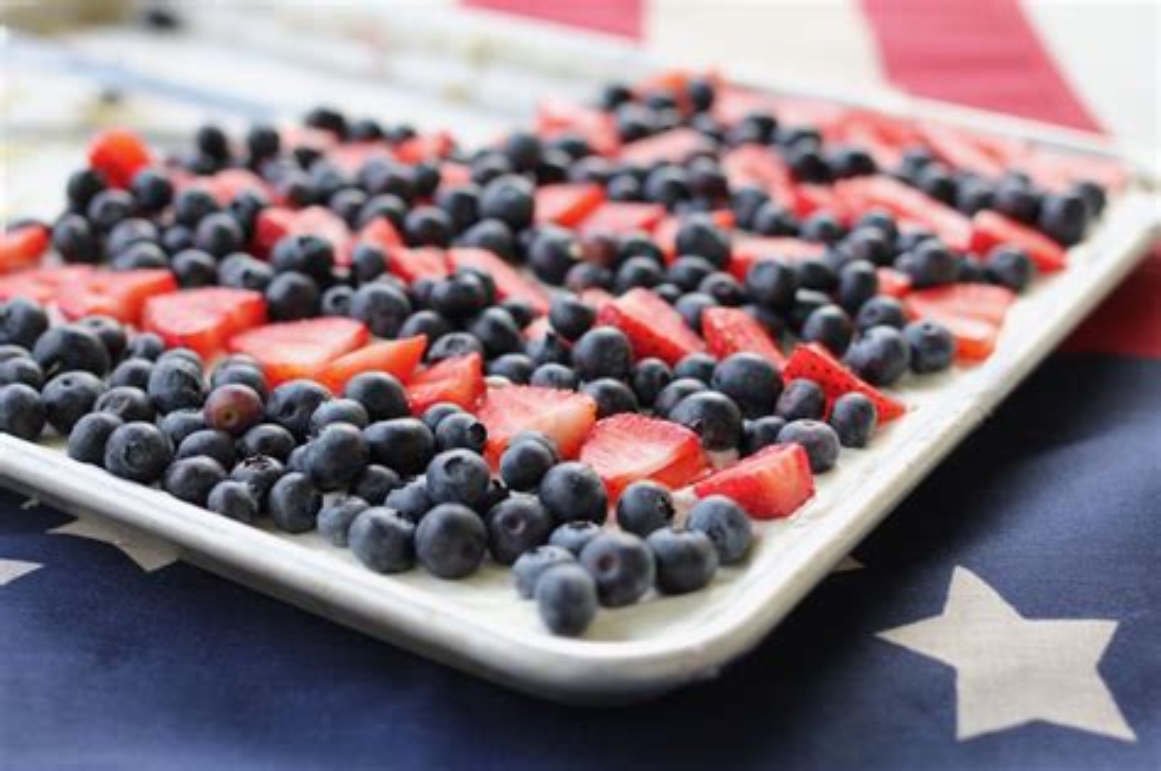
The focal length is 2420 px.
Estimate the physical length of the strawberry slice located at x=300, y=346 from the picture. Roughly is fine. 3 cm
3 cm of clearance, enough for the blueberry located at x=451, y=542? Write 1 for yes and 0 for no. 1
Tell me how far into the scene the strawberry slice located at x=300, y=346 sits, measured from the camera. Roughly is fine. 55 cm
